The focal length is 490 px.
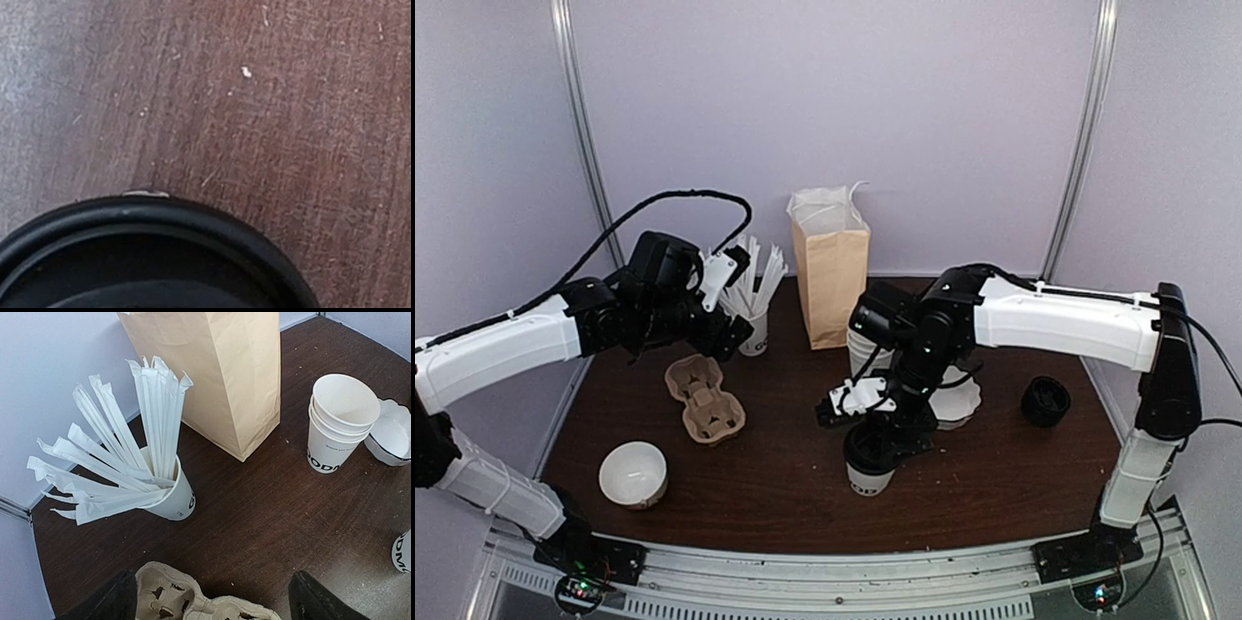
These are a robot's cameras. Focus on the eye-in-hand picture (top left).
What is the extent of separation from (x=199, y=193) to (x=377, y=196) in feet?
0.278

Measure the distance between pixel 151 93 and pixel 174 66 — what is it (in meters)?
0.015

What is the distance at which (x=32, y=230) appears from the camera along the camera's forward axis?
0.306 feet

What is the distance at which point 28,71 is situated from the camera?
0.191 m

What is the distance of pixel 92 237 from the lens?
0.309 ft

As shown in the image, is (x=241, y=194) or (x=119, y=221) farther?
(x=241, y=194)

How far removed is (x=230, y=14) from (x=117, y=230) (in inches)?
5.28

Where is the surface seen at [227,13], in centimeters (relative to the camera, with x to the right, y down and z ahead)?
(1.1, -6.0, 20.3)

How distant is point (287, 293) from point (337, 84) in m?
0.129

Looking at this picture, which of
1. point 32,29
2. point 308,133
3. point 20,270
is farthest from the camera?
point 308,133

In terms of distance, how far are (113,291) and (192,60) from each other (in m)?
0.137

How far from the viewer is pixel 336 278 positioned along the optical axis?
0.217 meters

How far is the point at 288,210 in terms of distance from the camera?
0.211 metres

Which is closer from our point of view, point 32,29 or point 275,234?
point 32,29

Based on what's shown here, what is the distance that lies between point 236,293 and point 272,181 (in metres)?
0.126

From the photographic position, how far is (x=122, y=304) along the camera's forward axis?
0.080 metres

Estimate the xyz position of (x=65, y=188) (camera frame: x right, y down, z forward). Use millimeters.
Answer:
(-59, 15, 196)

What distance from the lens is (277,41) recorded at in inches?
8.13

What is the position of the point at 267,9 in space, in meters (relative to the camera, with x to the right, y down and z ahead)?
(0.028, -0.063, 0.205)

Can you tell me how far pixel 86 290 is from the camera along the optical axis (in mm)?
80

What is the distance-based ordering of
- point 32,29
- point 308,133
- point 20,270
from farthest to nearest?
point 308,133
point 32,29
point 20,270

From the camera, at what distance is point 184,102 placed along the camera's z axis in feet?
0.663

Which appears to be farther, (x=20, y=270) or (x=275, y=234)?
(x=275, y=234)
